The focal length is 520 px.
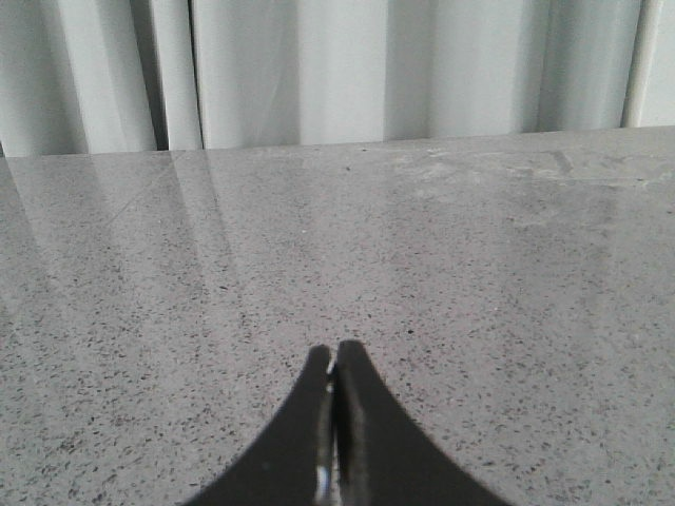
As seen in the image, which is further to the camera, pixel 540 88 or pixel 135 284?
pixel 540 88

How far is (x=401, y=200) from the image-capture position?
46.0cm

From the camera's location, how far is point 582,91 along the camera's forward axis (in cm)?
64.1

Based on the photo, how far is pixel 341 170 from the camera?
0.550 metres

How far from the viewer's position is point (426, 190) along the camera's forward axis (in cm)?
47.9

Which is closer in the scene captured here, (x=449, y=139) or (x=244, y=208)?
(x=244, y=208)

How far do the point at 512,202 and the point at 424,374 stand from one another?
0.241 metres

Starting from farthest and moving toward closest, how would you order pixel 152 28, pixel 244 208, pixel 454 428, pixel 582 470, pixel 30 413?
1. pixel 152 28
2. pixel 244 208
3. pixel 30 413
4. pixel 454 428
5. pixel 582 470

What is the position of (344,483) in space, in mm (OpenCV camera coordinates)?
(2, 44, 94)

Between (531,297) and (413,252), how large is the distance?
0.292 feet

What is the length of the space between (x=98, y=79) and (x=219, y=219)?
12.45 inches

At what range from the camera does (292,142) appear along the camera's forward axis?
66.5 centimetres

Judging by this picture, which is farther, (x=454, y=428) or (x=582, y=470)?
(x=454, y=428)

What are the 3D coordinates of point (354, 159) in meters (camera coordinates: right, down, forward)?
(0.024, -0.091, 0.584)

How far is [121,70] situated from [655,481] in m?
0.636

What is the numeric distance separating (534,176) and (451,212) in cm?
12.4

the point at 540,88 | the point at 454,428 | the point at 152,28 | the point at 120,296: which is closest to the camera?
the point at 454,428

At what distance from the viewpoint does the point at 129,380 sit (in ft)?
0.839

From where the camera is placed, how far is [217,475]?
20.1cm

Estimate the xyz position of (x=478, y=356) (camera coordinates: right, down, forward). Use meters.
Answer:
(0.071, 0.057, 0.257)

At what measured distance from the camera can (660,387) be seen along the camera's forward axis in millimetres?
233

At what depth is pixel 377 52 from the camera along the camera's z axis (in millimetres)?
609

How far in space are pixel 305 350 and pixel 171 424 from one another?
0.241 feet
